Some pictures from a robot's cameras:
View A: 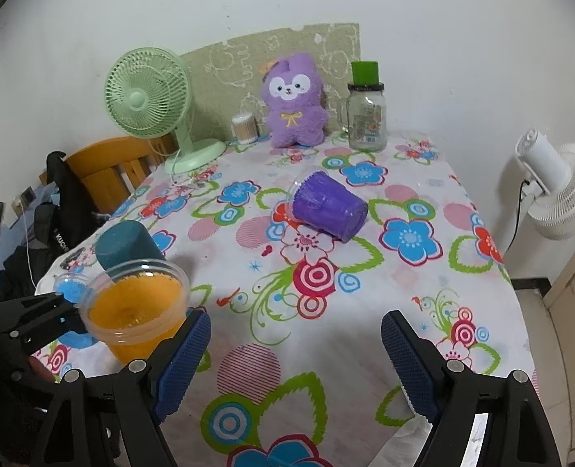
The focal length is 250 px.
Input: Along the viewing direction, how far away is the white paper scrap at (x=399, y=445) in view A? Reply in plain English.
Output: Seen from the camera, the white paper scrap at (x=399, y=445) in view A lies at a depth of 122 millimetres.
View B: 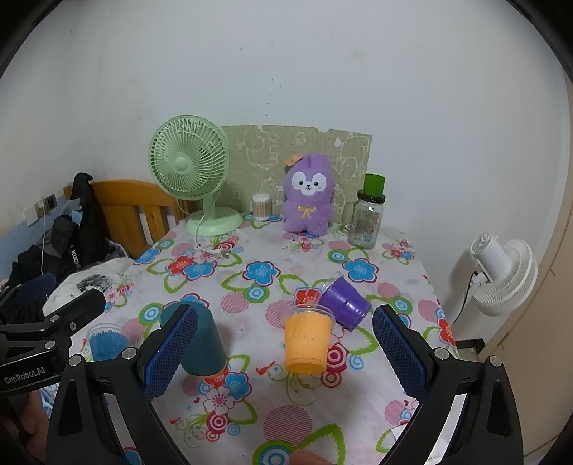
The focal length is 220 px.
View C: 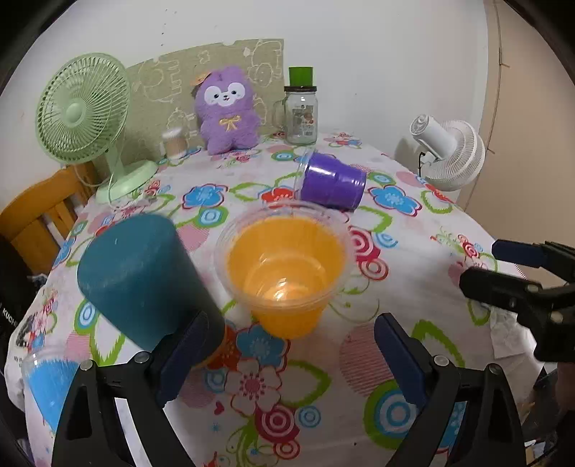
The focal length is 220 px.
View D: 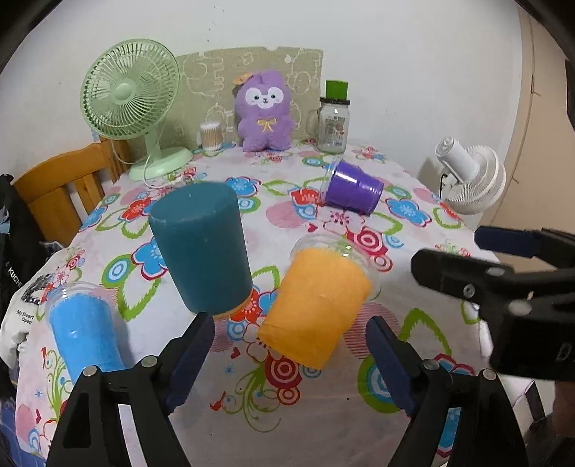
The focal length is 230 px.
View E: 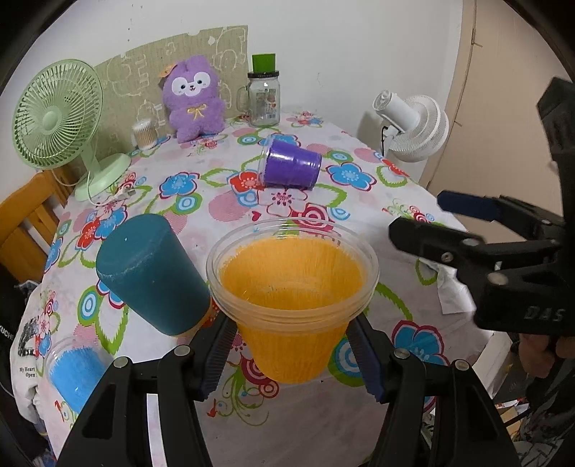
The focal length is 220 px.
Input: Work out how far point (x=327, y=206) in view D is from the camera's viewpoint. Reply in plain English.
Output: The distance between the lens and point (x=327, y=206) in view D is 332 millimetres.
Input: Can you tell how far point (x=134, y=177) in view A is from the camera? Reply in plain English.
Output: The camera sees point (x=134, y=177) in view A at a depth of 761 millimetres.
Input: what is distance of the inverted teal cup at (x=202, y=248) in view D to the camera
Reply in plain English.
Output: Looking through the camera, the inverted teal cup at (x=202, y=248) in view D is about 135 millimetres away.
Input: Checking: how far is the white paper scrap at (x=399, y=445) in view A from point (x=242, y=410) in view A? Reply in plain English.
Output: The real-world distance between the white paper scrap at (x=399, y=445) in view A and point (x=242, y=410) in view A is approximately 128 millimetres.
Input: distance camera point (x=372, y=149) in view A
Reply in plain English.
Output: In camera coordinates, point (x=372, y=149) in view A has a depth of 465 millimetres.
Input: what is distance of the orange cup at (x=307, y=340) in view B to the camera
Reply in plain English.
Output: The camera is separated from the orange cup at (x=307, y=340) in view B by 250 millimetres.
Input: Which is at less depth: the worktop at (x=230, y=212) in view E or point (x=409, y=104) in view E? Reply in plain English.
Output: Depth-wise, of the worktop at (x=230, y=212) in view E and point (x=409, y=104) in view E, the nearer is the worktop at (x=230, y=212) in view E.
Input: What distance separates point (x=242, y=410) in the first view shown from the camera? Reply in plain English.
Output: Point (x=242, y=410) in the first view shown lies at roughly 167 millimetres from the camera.
